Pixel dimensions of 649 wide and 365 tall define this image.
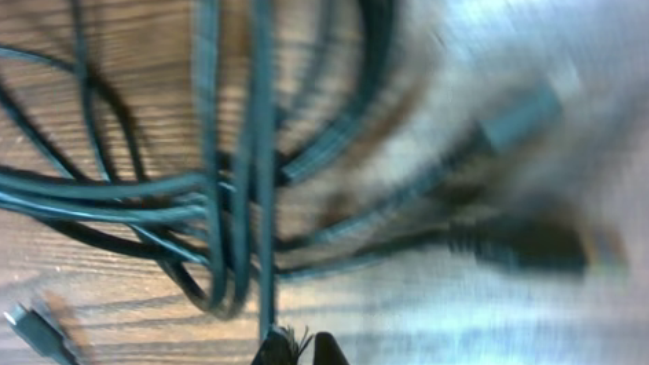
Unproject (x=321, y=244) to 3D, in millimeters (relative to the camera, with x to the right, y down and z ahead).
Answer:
(-1, 23, 165)

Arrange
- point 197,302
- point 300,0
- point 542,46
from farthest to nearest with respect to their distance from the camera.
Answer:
1. point 197,302
2. point 300,0
3. point 542,46

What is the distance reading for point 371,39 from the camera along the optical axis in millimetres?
145

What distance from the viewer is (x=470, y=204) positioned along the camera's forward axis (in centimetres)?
14.5

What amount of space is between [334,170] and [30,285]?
17.9 centimetres

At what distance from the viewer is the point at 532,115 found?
0.134 m

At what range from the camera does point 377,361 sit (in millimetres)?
167

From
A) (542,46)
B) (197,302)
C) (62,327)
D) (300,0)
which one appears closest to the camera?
(542,46)

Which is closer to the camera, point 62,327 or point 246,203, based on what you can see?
point 246,203

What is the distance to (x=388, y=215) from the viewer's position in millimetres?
155

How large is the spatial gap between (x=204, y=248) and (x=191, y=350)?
0.170 ft

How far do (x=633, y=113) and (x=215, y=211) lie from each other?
0.141 meters

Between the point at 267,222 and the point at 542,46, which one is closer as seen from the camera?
the point at 542,46

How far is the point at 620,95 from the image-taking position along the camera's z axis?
12.6 cm

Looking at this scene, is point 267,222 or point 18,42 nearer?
point 267,222

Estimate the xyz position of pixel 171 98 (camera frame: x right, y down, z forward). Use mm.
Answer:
(-60, -33, 174)

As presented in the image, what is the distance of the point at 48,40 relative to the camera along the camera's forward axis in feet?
0.619

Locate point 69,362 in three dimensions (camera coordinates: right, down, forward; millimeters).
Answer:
(-134, 95, 227)

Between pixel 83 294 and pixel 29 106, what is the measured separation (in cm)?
9.2

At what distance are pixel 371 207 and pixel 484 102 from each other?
0.163 ft

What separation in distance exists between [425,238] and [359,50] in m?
0.066

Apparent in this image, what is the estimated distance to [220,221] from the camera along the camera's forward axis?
6.89 inches

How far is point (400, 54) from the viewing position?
5.62 inches
